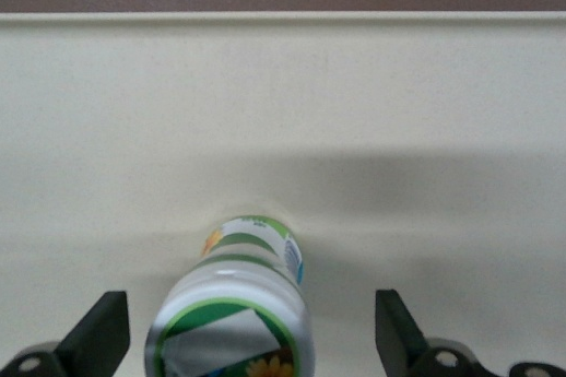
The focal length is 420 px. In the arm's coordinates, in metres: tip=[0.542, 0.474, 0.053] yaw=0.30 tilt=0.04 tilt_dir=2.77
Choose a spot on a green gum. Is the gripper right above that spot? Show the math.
Green gum: pixel (236, 329)
Going straight down, the gripper lands at: (254, 293)
Error right in the image ≈ -0.003 m
Error up in the image ≈ 0.000 m
Image right, in the arm's axes = (cos(yaw), sin(yaw)) = (cos(0.30), sin(0.30)) = (0.955, 0.296)
Image up, in the arm's axes = (-sin(yaw), cos(yaw)) = (-0.296, 0.955)
Move = error right × image right + error up × image up = -0.003 × (0.955, 0.296) + 0.000 × (-0.296, 0.955) = (-0.003, -0.001) m
Target = tip + move = (0.542, 0.474) + (-0.003, -0.001) = (0.539, 0.473) m
Length of the move = √((-0.003)² + (-0.001)²) = 0.003 m
Lined up (within 0.02 m)? 0.003 < 0.02, so yes
